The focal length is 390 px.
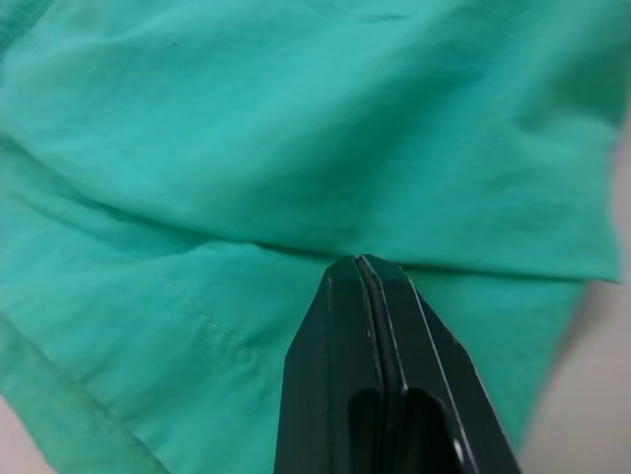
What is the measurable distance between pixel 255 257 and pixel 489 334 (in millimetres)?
57

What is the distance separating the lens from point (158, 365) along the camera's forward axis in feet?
0.294

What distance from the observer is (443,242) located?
9.0 centimetres

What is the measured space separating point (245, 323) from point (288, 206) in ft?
0.096

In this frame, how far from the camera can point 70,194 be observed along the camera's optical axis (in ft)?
0.380

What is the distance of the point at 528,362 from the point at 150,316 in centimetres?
8.7

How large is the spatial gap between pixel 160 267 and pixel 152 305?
0.033ft

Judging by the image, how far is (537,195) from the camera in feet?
0.289

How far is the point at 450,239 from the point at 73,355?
9.5 centimetres

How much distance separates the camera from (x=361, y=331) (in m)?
0.064

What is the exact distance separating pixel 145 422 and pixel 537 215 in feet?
0.331

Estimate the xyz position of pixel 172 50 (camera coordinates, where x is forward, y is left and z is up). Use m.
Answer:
(0.115, 0.043, 0.055)

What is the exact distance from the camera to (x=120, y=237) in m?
0.107

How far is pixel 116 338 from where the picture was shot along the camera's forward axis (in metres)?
0.093

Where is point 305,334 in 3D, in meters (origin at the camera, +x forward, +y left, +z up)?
(0.071, 0.002, -0.018)

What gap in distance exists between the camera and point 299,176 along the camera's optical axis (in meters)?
0.091

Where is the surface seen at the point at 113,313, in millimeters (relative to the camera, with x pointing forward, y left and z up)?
(96, 50, -19)

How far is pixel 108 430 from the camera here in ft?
0.297
